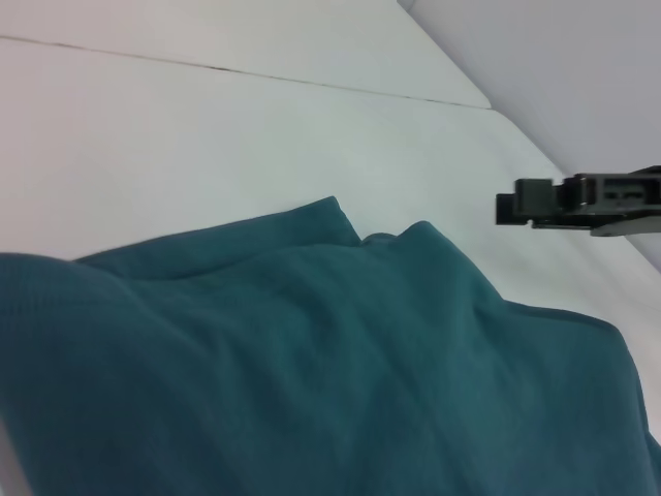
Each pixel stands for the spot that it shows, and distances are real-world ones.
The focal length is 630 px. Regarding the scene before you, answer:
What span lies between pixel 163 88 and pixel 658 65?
569 millimetres

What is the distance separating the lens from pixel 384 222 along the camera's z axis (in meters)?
0.413

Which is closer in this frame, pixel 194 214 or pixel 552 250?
pixel 194 214

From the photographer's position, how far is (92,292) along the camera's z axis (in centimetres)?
19.5

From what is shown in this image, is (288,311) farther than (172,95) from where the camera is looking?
No

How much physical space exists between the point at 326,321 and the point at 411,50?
1.874 ft

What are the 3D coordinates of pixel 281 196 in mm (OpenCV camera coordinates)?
(-24, -32, 362)

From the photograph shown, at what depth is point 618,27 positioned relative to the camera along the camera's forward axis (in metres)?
0.710

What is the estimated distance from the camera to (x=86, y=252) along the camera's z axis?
0.250 metres

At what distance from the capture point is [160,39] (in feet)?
1.335

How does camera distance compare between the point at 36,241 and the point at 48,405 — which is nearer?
the point at 48,405

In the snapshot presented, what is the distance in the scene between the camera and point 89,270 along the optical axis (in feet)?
0.676

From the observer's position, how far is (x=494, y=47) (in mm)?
800

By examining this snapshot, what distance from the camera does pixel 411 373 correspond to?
9.91 inches

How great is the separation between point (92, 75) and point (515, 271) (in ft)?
1.061

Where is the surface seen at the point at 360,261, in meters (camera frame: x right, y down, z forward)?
(0.017, 0.004, 0.287)

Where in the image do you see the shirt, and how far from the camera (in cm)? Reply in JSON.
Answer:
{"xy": [311, 362], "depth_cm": 23.0}
